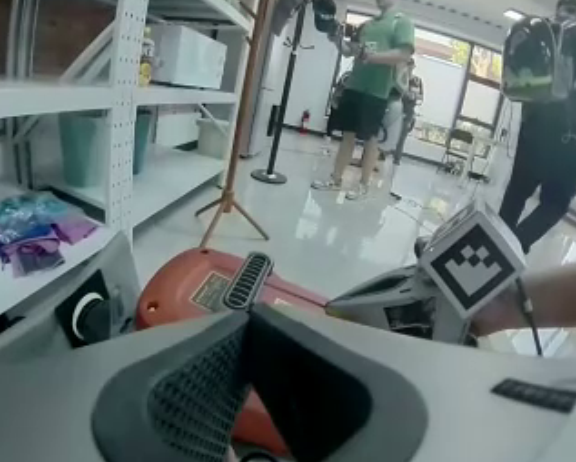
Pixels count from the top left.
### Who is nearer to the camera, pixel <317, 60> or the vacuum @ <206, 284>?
the vacuum @ <206, 284>

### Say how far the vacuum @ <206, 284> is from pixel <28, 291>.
0.540 m

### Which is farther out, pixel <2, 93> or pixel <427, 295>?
pixel <2, 93>

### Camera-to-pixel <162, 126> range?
1.801 m

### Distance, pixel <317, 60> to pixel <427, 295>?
4.752 m

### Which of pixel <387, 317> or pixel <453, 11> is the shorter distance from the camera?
pixel <387, 317>

